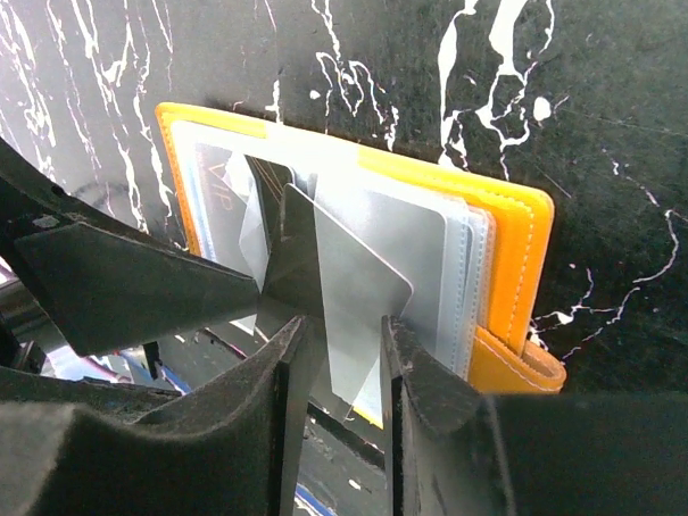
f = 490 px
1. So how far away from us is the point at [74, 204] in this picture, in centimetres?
17.6 centimetres
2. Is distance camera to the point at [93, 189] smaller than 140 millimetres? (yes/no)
no
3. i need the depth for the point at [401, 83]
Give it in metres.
0.130 metres
